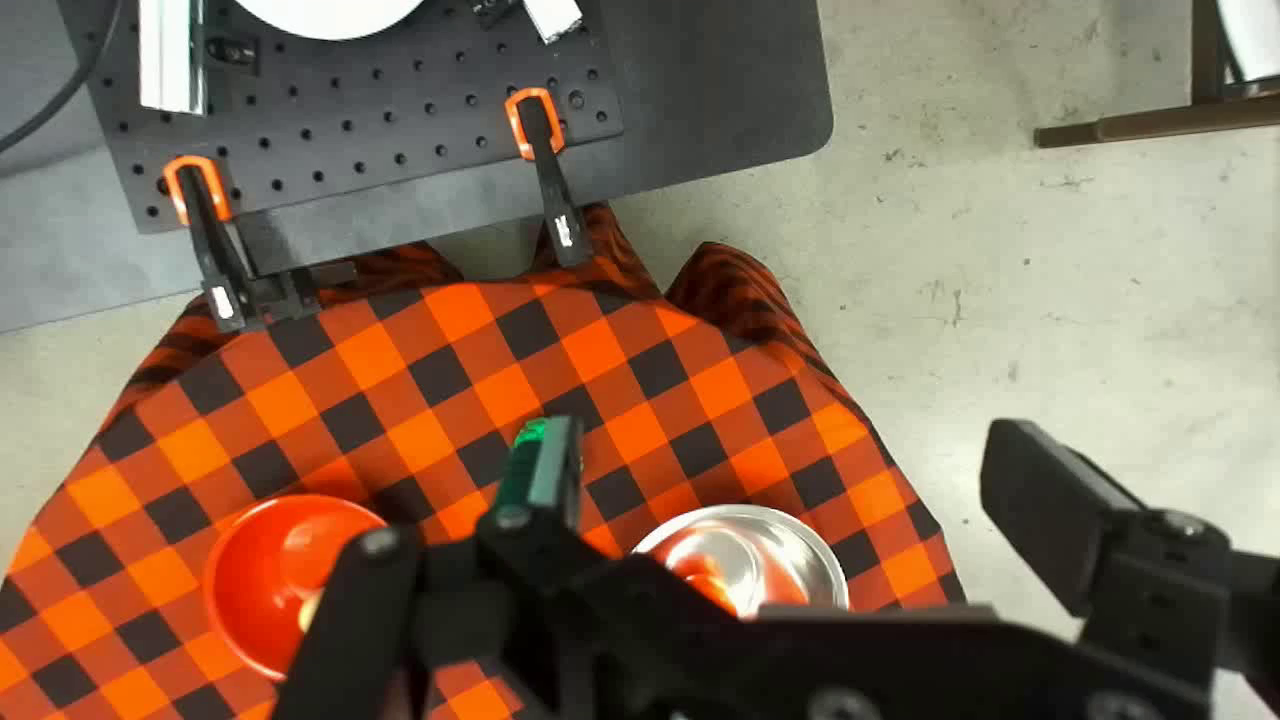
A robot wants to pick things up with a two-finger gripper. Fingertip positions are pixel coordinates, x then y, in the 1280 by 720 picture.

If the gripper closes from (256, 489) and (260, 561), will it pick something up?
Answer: No

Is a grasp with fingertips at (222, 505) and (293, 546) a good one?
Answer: Yes

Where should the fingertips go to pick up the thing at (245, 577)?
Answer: [[223, 518], [279, 547]]

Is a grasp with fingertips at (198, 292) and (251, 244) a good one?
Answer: Yes

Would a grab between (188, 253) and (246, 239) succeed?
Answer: Yes

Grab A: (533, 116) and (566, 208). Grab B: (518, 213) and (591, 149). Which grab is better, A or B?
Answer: B

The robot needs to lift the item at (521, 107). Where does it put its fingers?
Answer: [[520, 187], [577, 164]]

